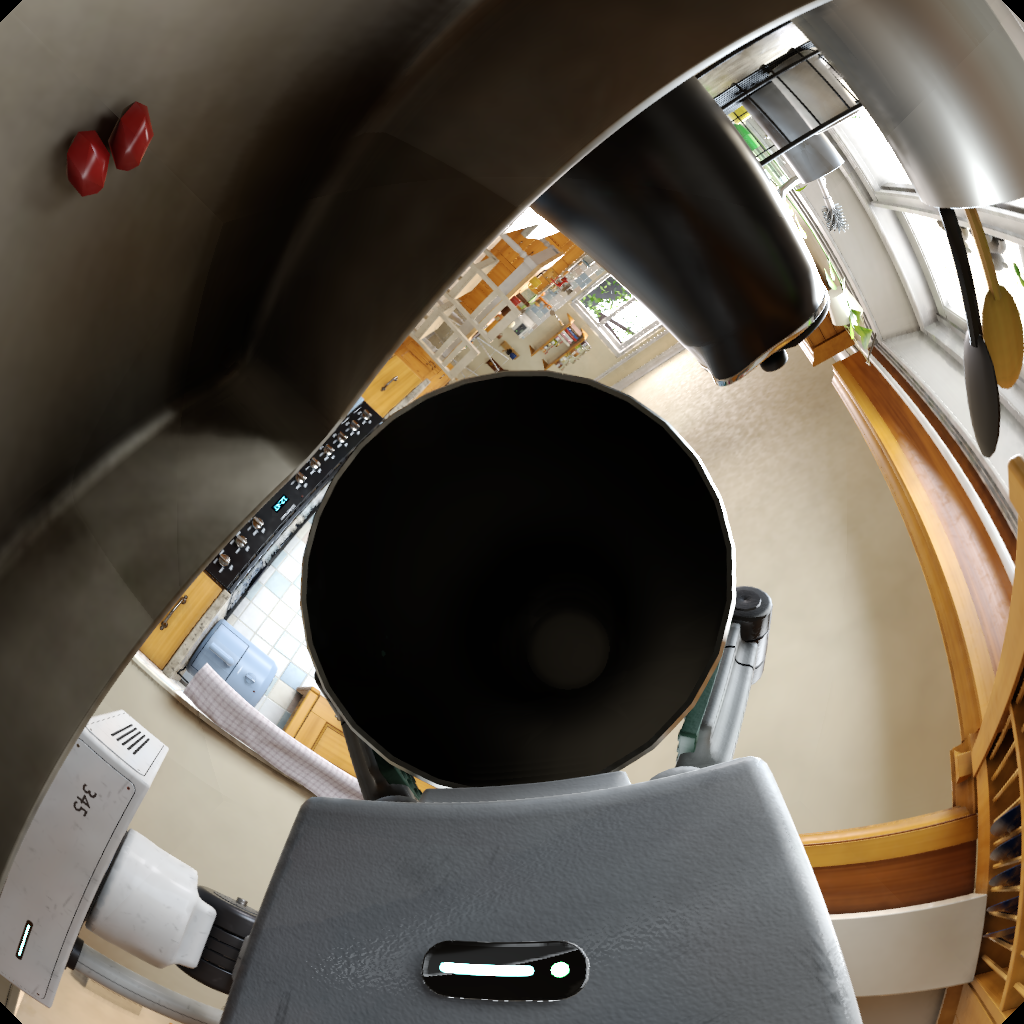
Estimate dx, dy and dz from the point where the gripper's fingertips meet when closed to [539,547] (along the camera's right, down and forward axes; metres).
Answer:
(0.005, -0.009, 0.070)

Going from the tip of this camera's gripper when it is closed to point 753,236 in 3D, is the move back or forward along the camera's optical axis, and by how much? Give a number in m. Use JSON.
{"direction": "forward", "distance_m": 0.023}

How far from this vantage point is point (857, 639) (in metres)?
1.33

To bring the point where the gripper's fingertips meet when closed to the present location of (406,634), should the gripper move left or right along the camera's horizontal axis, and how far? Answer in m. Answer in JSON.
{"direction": "left", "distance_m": 0.046}

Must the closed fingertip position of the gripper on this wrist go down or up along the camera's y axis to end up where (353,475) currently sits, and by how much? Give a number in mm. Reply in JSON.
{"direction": "up", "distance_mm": 38}

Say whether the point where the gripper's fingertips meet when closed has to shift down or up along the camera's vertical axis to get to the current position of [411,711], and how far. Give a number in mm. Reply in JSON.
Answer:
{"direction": "down", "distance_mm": 27}

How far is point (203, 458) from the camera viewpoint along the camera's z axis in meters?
0.11

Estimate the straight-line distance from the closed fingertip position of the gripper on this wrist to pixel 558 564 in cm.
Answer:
10.1

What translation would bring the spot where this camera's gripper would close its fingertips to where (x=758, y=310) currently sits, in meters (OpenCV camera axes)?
(0.137, -0.148, 0.049)

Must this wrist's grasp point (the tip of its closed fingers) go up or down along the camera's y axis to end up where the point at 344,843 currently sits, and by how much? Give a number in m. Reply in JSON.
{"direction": "down", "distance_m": 0.021}

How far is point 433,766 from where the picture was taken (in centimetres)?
7.9

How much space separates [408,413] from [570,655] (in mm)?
312

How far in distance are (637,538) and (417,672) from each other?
92 mm

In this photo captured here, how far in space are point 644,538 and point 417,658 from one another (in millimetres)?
91

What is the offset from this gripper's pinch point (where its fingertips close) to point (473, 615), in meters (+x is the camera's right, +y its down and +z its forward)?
(-0.030, 0.027, 0.068)

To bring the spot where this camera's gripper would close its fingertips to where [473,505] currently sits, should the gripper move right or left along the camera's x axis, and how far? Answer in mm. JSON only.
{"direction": "left", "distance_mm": 24}

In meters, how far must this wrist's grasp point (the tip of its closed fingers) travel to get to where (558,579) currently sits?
0.14

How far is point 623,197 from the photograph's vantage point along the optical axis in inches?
7.22

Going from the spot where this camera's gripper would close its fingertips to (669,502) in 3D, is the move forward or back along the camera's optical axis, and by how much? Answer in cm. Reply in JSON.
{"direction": "back", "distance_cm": 4.4}

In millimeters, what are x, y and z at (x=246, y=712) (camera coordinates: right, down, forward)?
(-520, 393, 660)
